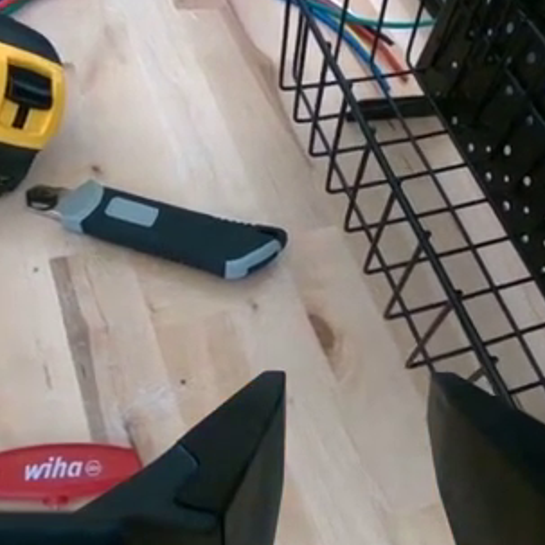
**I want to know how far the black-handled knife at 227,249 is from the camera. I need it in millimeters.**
The black-handled knife at 227,249 sits about 331 millimeters away.

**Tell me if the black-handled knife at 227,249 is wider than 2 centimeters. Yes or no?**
yes

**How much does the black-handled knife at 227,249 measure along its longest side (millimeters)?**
151 millimeters or so.

